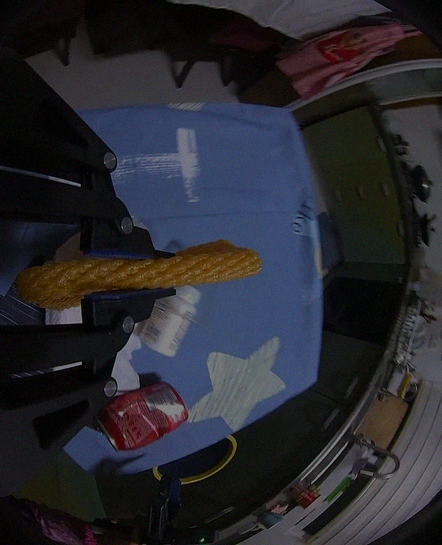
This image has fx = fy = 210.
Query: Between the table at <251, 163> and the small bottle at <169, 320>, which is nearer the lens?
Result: The small bottle.
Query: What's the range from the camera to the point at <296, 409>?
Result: 76.9 cm.
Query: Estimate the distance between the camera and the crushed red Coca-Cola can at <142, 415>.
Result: 18.8 cm.
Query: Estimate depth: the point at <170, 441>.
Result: 27.3 cm.
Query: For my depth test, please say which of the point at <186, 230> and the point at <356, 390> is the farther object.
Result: The point at <356, 390>.
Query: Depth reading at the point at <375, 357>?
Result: 77.1 cm.
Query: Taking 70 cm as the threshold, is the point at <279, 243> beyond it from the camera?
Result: No.
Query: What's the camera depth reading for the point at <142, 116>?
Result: 22.3 cm.
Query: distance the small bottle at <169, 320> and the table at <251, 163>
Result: 27.9 cm.
